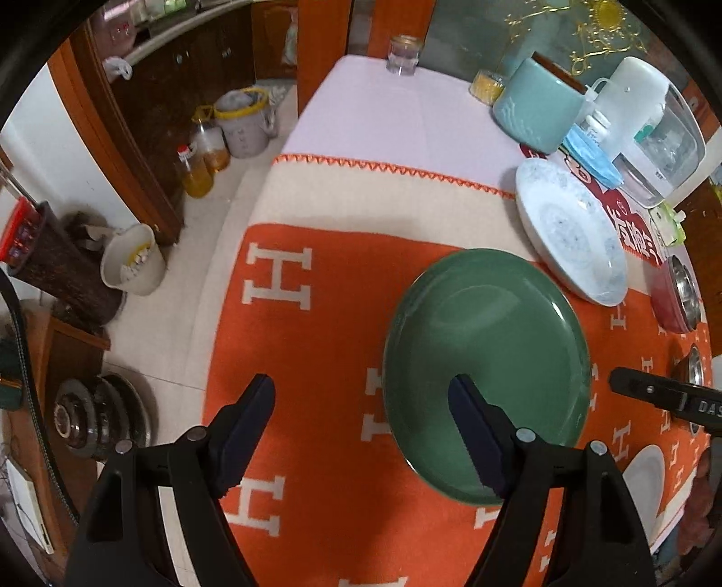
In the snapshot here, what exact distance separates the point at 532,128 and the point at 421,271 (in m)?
0.281

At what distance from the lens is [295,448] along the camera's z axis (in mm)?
141

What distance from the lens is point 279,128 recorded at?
1244 millimetres

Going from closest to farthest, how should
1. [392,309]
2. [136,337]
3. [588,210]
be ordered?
1. [392,309]
2. [588,210]
3. [136,337]

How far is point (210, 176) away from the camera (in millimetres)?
1050

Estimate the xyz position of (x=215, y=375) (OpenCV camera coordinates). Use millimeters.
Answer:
(-88, 42, 150)

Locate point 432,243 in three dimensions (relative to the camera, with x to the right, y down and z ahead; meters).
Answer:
(0.054, -0.046, 0.198)

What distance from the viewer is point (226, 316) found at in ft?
0.535

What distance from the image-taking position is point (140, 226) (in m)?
0.773

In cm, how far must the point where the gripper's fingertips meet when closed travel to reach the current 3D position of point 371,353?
3.7

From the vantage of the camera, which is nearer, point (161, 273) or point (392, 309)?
point (392, 309)

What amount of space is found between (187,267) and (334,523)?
1095 mm

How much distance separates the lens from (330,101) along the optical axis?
0.254 m

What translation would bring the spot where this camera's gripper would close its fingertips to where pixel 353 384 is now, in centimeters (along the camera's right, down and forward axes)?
(-0.3, 1.1, 2.8)

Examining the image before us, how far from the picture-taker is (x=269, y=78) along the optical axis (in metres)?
1.422

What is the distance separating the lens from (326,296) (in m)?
0.174

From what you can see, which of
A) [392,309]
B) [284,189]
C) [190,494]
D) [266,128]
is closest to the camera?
[190,494]

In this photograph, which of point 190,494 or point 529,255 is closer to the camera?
point 190,494

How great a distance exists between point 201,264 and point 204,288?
0.105 meters

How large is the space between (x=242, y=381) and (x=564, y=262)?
0.290 meters

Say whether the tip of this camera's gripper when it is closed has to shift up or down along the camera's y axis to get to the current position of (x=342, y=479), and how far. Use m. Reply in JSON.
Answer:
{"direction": "down", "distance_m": 0.065}

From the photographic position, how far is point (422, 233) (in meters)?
0.199

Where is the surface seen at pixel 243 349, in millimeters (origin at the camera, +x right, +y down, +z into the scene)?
(-70, 26, 156)

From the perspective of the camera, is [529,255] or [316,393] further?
[529,255]

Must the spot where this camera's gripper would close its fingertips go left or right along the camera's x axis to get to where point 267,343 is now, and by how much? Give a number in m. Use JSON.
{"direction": "left", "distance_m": 0.054}

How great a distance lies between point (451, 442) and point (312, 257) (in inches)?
5.82
